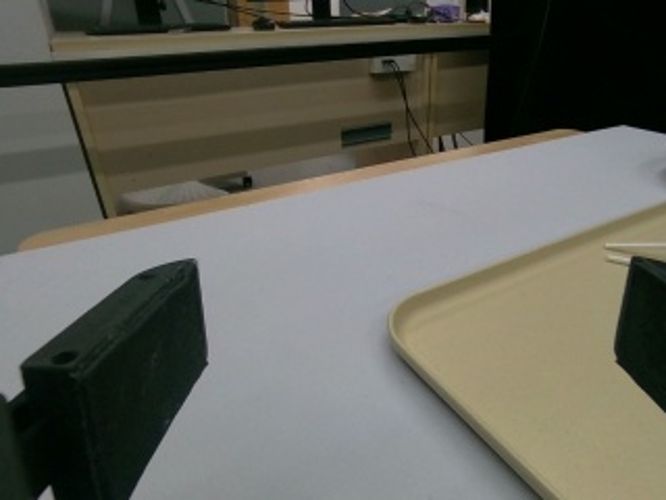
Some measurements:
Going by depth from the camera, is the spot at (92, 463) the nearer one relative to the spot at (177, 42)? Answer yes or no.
Yes.

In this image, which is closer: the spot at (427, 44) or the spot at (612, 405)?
The spot at (612, 405).

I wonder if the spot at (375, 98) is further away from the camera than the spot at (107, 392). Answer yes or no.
Yes.

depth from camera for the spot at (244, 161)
1450mm.

